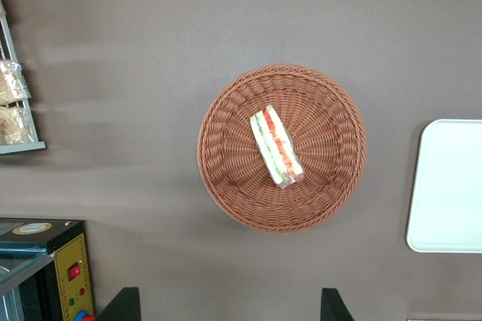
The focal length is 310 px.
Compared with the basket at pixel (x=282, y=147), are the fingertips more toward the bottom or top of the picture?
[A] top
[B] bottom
B
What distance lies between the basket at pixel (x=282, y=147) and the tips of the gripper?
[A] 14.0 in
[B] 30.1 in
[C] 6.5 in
A
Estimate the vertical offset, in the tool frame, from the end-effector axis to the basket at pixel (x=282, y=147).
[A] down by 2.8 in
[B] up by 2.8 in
B
